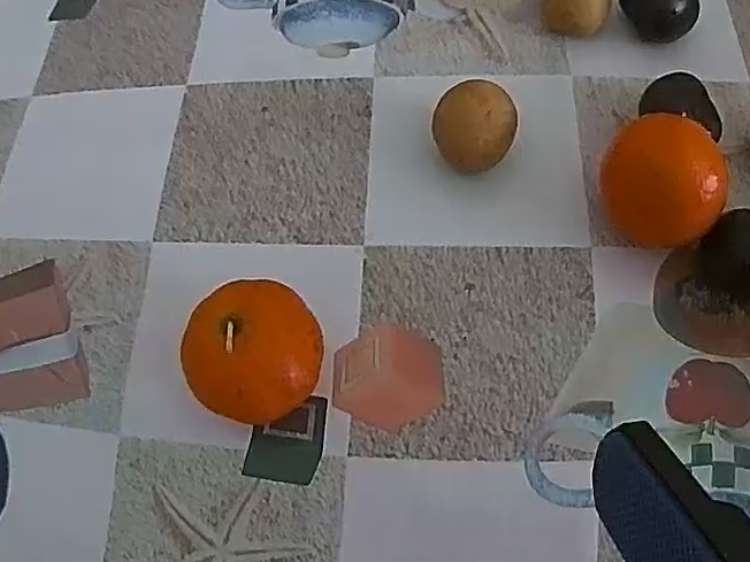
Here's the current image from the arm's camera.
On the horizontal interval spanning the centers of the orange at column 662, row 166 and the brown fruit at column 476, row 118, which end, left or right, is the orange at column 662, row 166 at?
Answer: Right.
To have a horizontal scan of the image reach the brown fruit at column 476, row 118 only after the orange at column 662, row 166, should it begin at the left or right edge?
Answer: Right.
